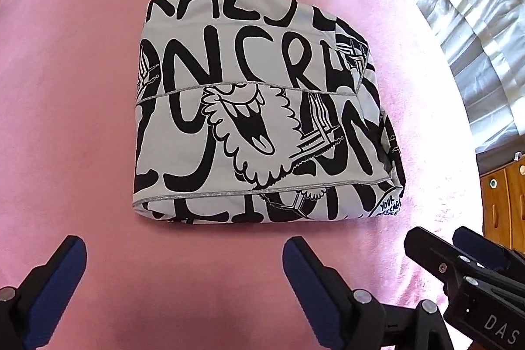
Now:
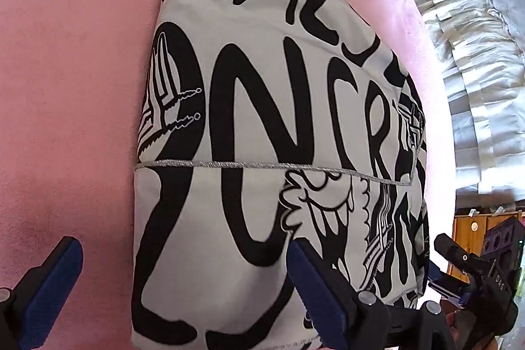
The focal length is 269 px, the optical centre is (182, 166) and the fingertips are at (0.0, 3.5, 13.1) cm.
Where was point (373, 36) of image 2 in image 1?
[290, 2]
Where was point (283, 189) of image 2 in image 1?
[203, 97]
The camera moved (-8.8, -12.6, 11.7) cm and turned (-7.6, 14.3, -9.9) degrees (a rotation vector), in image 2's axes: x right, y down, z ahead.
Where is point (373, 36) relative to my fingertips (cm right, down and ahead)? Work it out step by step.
Same point in image 1: (290, 2)
Lens distortion: too large to triangulate
Estimated depth ~ 19.6 cm
Right of the camera ~ 19.3 cm
Down from the camera ~ -13.2 cm
From the fingertips = (right, down, depth) - fingertips = (19.3, -13.2, 19.6) - (0.0, 3.5, 13.1) = (19.3, -16.7, 6.5) cm
Would the fingertips close on that exact spot? no
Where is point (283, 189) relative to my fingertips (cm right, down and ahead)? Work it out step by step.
Same point in image 1: (203, 97)
Lens distortion: small
Without the rotation = (203, 97) rotated by (7.6, -14.3, 9.9) degrees = (151, 56)
Disparity in y = 56 - 189 = -133 px
Pixels from centre = 56 - 166 = -110 px
Depth = (focal length * move down - pixels from centre * move ahead) / disparity = (269 * (-12.6) - (-110) * 11.7) / (-133) = (-3389.4 - (-1287)) / (-133) = -2102.4 / (-133) = 15.8 cm
Right of the camera ~ 6.3 cm
Down from the camera ~ 1.5 cm
From the fingertips = (right, down, depth) - fingertips = (6.3, 1.5, 15.8) - (0.0, 3.5, 13.1) = (6.3, -2.0, 2.7) cm
Would the fingertips close on that exact spot? no
